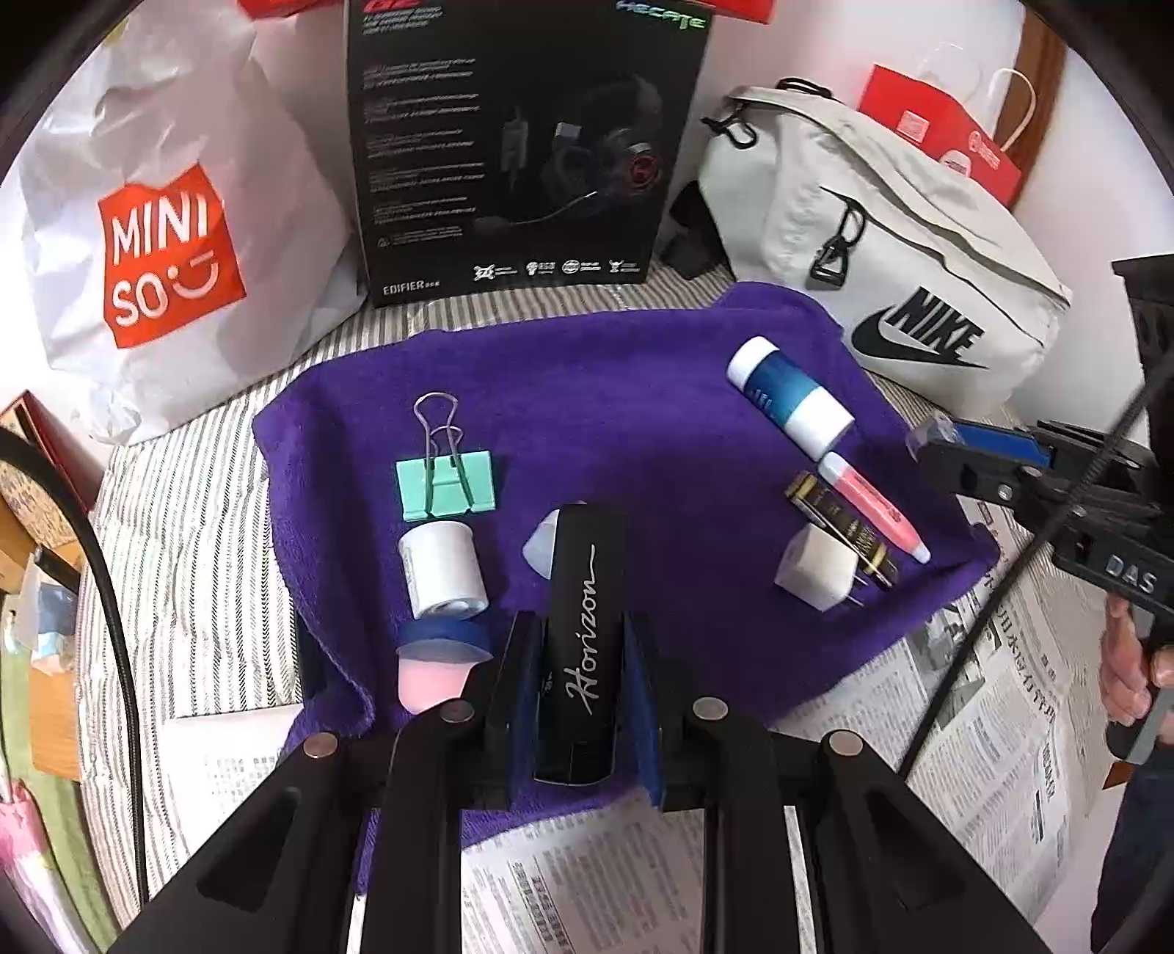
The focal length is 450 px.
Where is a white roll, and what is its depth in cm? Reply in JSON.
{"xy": [438, 555], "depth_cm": 15.8}
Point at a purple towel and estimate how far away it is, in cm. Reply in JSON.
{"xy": [621, 409], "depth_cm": 24.0}
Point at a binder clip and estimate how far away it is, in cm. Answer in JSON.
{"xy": [450, 485], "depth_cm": 19.0}
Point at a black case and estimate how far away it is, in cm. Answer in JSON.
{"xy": [515, 133], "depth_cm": 19.5}
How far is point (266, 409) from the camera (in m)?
0.181
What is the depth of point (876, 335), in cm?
27.1
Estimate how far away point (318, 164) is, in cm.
16.6
